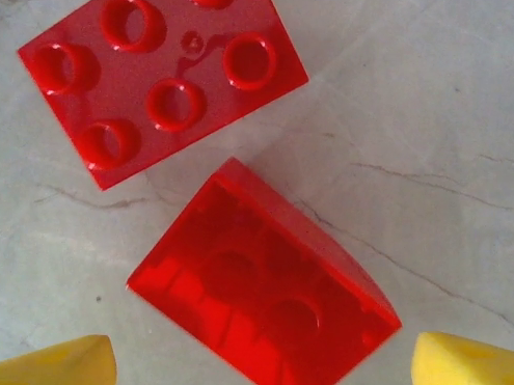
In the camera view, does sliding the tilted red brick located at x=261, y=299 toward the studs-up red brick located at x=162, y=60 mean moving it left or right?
left
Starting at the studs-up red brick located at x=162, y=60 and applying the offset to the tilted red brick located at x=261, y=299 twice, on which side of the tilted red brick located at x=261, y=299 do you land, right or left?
right
